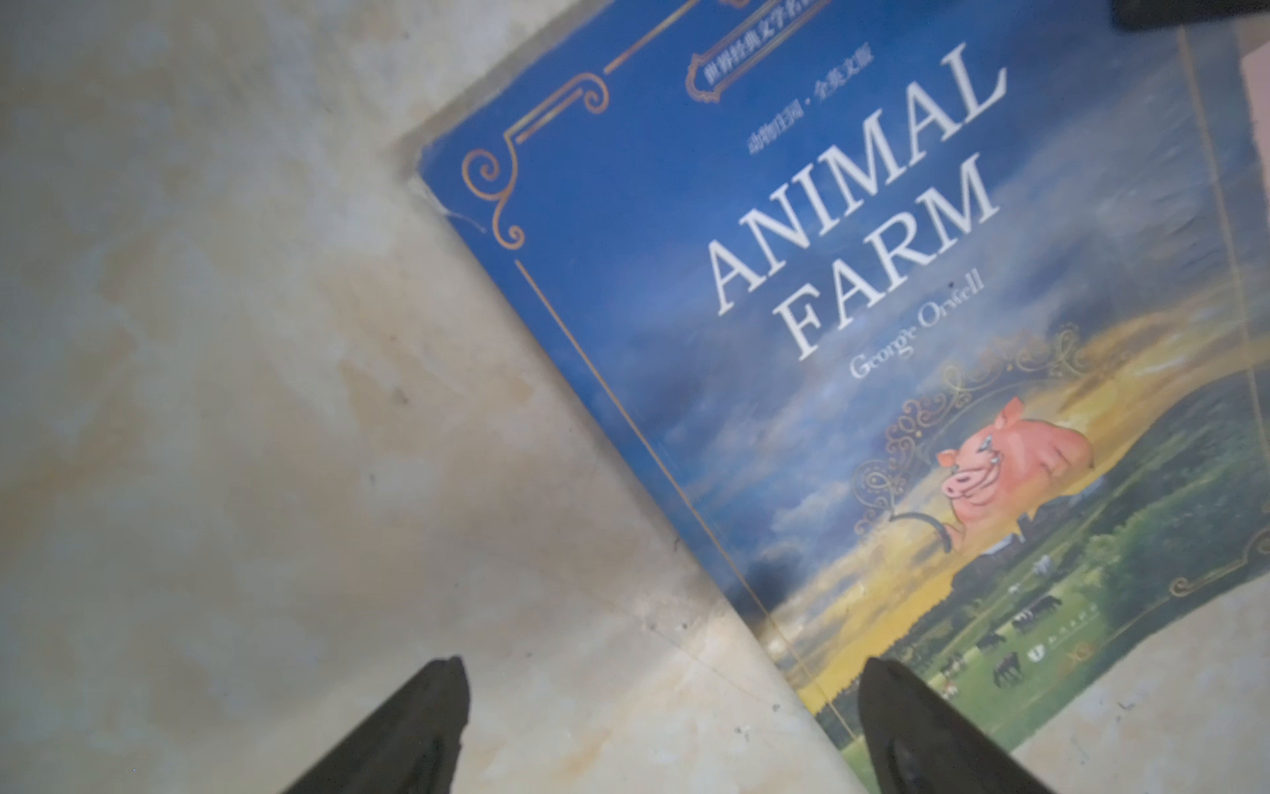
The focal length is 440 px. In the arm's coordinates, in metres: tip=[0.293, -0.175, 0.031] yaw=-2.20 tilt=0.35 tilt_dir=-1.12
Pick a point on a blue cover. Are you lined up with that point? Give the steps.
Blue cover: at (870, 246)
Going straight down, the gripper lands at: (628, 604)
Offset right in the image ≈ 0.056 m
Offset up in the image ≈ 0.081 m
Image right, in the arm's axes = (cos(yaw), sin(yaw)) = (cos(-2.20), sin(-2.20)) = (-0.589, -0.808)
Image up, in the arm's axes = (-sin(yaw), cos(yaw)) = (0.808, -0.589)
Move = offset right × image right + offset up × image up = 0.056 × (-0.589, -0.808) + 0.081 × (0.808, -0.589) = (0.032, -0.093) m
Target = tip + move = (0.293, -0.175) + (0.032, -0.093) = (0.325, -0.268) m
Length of the move = √(0.032² + (-0.093)²) = 0.098 m
Lined up (within 0.02 m)? 0.098 ≥ 0.02, so no
